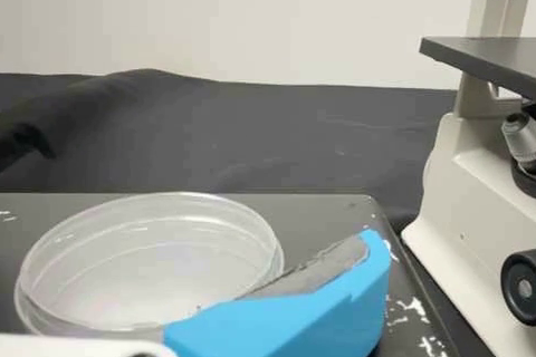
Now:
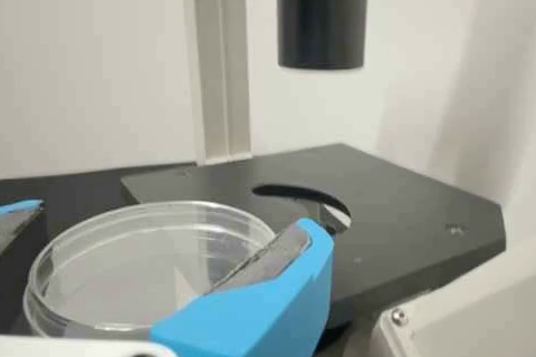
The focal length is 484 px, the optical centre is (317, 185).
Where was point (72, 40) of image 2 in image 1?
out of view
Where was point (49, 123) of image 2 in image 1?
[281, 37]
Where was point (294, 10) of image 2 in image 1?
out of view
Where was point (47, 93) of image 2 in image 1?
[284, 9]
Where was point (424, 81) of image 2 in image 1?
out of view
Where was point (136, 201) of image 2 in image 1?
[448, 48]
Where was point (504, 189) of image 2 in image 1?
out of view
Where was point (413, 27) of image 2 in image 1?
out of view
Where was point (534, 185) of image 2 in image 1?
out of view
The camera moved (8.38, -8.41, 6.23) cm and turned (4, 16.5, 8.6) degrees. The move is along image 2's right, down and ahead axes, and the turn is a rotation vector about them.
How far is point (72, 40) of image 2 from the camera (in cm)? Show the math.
Match in image 1: out of view, so can't triangulate
Depth by eye ≈ 82.2 cm
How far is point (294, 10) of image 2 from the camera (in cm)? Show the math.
Match in image 1: out of view, so can't triangulate
Depth by eye ≈ 23.3 cm
